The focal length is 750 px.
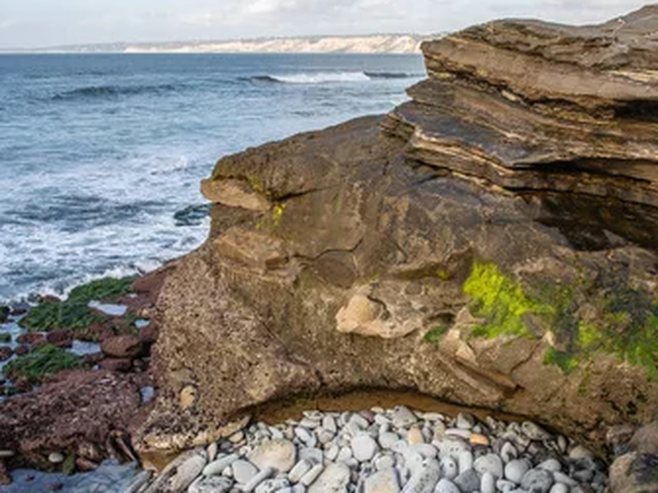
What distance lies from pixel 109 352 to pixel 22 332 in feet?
7.82

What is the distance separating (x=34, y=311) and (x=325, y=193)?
843cm

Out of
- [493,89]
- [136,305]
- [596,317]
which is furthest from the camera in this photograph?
[136,305]

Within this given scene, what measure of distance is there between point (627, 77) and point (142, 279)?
40.2ft

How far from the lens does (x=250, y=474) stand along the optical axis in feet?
29.0

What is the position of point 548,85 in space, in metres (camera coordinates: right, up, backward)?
(2.51, 1.84, -8.40)

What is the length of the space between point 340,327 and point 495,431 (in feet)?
7.31

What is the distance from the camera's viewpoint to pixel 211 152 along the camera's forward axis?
34.4 metres

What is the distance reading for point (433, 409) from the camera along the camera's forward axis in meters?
9.24

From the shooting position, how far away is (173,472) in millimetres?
9262

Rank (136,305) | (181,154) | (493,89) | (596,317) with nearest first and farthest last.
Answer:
(596,317)
(493,89)
(136,305)
(181,154)

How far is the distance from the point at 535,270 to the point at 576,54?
2.47 metres

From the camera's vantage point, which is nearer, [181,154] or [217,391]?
[217,391]

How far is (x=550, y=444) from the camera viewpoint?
8.34 metres

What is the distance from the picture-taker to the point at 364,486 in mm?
8174

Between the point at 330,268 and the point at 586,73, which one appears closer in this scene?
the point at 586,73

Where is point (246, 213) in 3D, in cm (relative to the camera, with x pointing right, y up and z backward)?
(-118, 48, -1095)

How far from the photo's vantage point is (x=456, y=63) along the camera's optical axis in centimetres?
963

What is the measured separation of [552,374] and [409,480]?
6.29 ft

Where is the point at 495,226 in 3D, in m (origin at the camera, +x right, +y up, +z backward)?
(1.96, 0.23, -8.70)

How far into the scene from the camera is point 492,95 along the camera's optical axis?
9.32m

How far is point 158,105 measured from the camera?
191 ft
